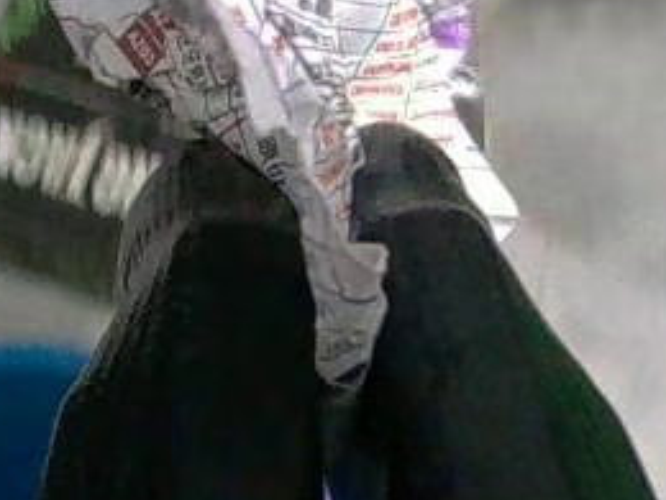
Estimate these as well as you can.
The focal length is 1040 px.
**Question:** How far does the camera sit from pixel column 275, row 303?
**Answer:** 6.3 cm

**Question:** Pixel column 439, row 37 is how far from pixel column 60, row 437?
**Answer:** 7.0 cm

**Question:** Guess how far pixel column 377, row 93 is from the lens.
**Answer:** 9.1 cm

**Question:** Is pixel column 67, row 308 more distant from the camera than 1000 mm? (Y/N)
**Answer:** N

